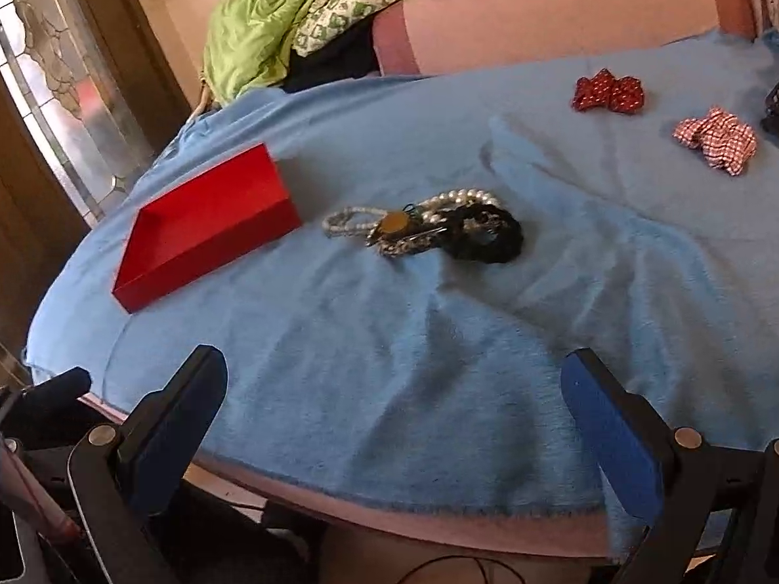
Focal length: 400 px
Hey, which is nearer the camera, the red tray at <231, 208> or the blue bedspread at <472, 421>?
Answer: the blue bedspread
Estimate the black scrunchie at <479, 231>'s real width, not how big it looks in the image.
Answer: 62 millimetres
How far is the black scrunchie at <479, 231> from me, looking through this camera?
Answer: 304 millimetres
